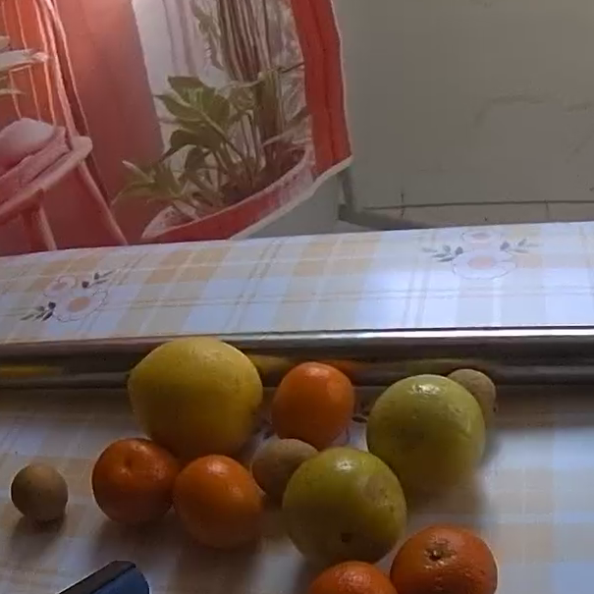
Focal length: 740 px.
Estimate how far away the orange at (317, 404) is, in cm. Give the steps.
Real size ≈ 3.5 cm
Edges: (275, 392), (351, 415)
Size in pixels = sqrt((351 - 275)^2 + (415 - 392)^2) = 79 px
Depth = focal length * real size / size in pixels = 740 * 3.5 / 79 = 32.8 cm
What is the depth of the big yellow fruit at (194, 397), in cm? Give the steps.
Real size ≈ 5.9 cm
Edges: (133, 407), (262, 387)
Size in pixels = sqrt((262 - 133)^2 + (407 - 387)^2) = 131 px
Depth = focal length * real size / size in pixels = 740 * 5.9 / 131 = 33.3 cm
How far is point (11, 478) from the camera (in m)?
0.340
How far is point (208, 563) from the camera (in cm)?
29.0
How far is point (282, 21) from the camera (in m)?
1.020
